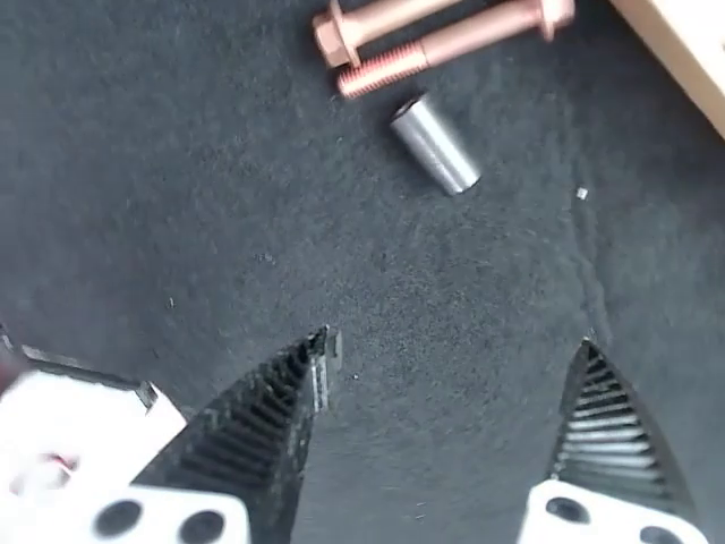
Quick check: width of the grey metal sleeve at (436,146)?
1.7 cm

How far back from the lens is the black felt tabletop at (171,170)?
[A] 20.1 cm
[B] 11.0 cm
[A] 20.1 cm

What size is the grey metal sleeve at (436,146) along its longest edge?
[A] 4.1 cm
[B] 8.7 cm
[A] 4.1 cm

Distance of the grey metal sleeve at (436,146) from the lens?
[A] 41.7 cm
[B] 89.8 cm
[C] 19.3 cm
[C] 19.3 cm

